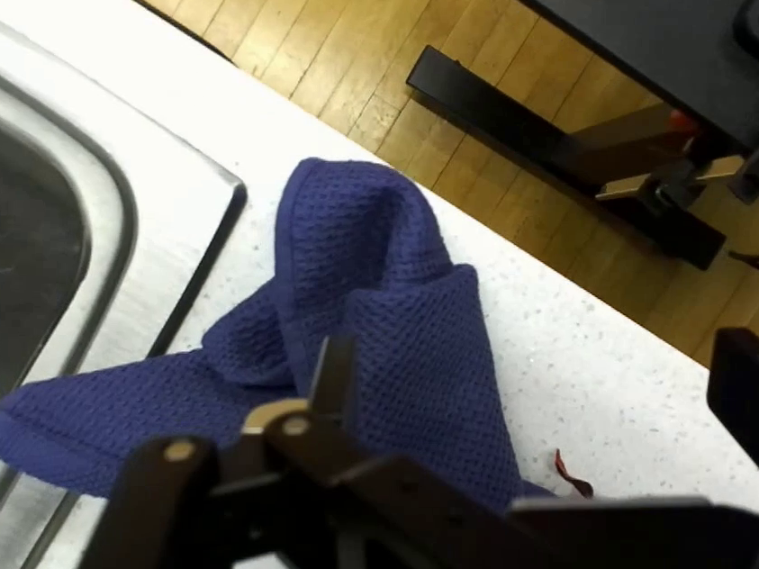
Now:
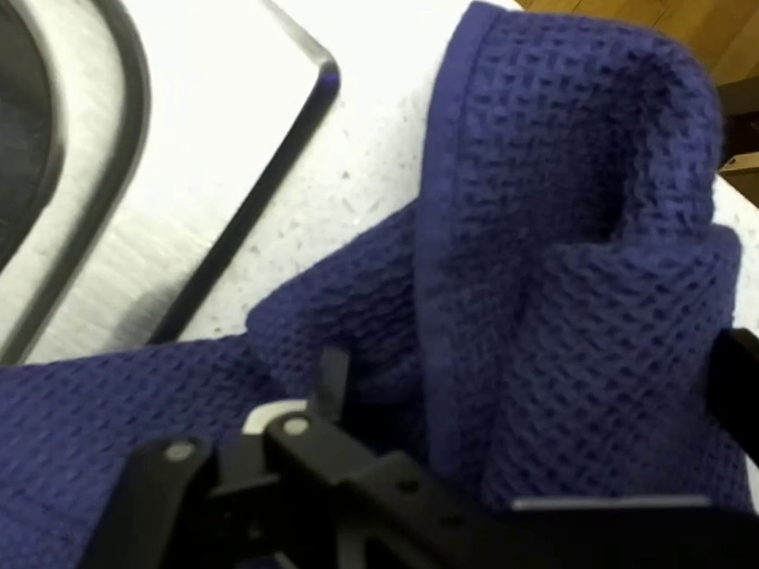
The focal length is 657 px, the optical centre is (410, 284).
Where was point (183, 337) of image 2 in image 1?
[168, 351]
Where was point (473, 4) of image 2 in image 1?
[300, 162]
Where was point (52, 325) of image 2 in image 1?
[91, 350]
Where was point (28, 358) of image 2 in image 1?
[79, 370]
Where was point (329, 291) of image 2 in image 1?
[245, 319]
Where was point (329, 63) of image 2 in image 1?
[239, 185]
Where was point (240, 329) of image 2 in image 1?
[200, 345]
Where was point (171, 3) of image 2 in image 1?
[145, 159]
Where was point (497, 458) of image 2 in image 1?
hidden
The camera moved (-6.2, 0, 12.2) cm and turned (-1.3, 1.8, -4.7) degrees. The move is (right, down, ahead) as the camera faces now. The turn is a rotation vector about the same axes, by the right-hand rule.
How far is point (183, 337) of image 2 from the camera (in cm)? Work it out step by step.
In image 1: (168, 351)
Lens distortion: small
Without the rotation = (168, 351) rotated by (1.3, -1.8, 4.7) degrees = (141, 316)
Disparity in x = 141 - 183 = -42 px
Pixels from centre = 141 - 410 = -269 px
Depth = (focal length * move right - pixels from centre * move ahead) / disparity = (657 * (-6.2) - (-269) * 12.2) / (-42) = (-4073.4 - (-3281.8)) / (-42) = -791.6 / (-42) = 18.8 cm
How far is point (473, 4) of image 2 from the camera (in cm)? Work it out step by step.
In image 1: (300, 162)
Lens distortion: small
Without the rotation = (300, 162) rotated by (1.3, -1.8, 4.7) degrees = (289, 136)
Disparity in x = 289 - 473 = -184 px
Pixels from centre = 289 - 410 = -121 px
Depth = (focal length * move right - pixels from centre * move ahead) / disparity = (657 * (-6.2) - (-121) * 12.2) / (-184) = (-4073.4 - (-1476.2)) / (-184) = -2597.2 / (-184) = 14.1 cm
